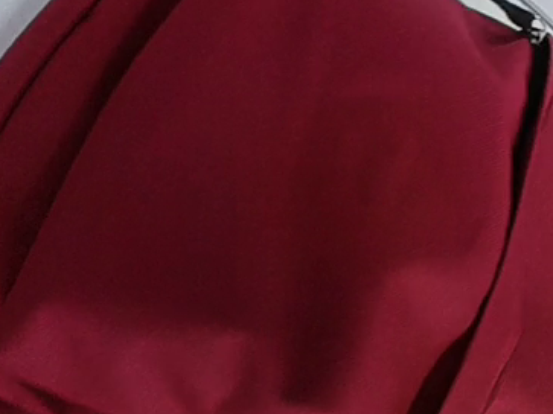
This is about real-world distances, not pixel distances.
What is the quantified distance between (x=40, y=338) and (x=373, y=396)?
11.0 cm

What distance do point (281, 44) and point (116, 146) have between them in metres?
0.07

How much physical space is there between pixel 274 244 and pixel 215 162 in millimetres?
33

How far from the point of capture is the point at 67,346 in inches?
5.99

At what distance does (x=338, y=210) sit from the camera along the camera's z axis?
0.18 meters

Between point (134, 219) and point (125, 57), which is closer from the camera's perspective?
point (134, 219)

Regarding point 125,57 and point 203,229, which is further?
point 125,57

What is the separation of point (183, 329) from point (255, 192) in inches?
1.99

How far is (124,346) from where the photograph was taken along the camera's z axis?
0.506 feet

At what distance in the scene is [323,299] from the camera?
169 mm

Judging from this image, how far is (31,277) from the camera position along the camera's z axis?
153mm

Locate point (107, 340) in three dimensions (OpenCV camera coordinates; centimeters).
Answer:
(-5.3, 4.1, 15.3)

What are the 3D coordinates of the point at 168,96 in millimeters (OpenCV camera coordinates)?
(-37, -37, 172)

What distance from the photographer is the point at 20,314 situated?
0.15m

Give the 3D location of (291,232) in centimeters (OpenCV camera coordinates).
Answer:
(0.5, 0.8, 17.4)

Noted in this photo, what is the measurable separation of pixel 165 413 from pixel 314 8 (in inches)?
6.14

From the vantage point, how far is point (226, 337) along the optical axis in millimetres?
161

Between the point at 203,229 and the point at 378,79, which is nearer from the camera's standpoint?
the point at 203,229

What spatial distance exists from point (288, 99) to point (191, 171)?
44mm

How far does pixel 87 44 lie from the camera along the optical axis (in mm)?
190

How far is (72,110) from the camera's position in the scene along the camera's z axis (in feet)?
0.60
